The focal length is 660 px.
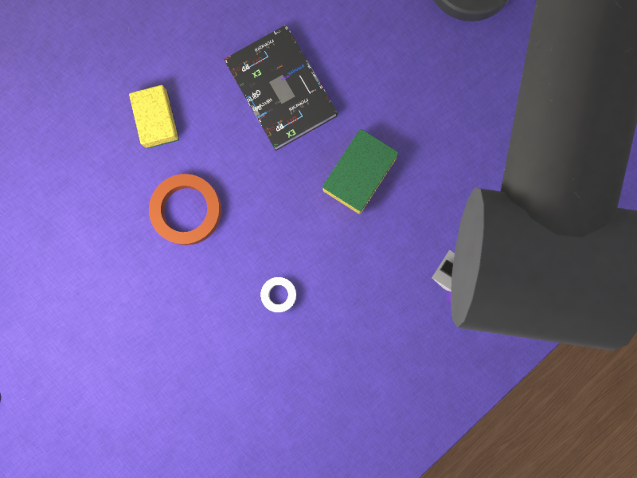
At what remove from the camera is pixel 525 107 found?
47.1 cm

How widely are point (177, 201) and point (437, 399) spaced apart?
0.532 metres

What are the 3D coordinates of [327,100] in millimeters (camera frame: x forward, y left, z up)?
(1082, -15, 227)

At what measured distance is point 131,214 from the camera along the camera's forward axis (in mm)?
1094

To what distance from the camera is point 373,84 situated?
3.627ft

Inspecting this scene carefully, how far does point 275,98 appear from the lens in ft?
3.560

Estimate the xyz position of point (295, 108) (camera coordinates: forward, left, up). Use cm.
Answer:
(108.2, 3.7, 21.4)

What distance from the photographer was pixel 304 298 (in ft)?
3.521

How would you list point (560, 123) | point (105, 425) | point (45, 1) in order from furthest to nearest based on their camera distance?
point (45, 1) > point (105, 425) > point (560, 123)

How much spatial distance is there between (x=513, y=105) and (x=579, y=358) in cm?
85.9

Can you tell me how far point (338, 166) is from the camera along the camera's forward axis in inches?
41.58

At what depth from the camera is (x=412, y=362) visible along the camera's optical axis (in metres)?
1.059

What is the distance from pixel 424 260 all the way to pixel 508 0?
0.456 m

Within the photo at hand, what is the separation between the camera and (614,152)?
453mm

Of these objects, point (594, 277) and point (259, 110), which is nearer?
point (594, 277)

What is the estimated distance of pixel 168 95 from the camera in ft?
3.632

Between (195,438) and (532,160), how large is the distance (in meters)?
0.780

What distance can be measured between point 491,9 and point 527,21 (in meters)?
0.076

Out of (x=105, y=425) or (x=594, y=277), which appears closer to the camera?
(x=594, y=277)

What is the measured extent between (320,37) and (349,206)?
0.295 meters

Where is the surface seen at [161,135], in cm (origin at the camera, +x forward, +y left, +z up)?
(107.1, 25.5, 16.9)

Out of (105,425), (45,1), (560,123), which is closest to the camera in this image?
(560,123)

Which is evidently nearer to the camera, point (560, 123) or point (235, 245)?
point (560, 123)
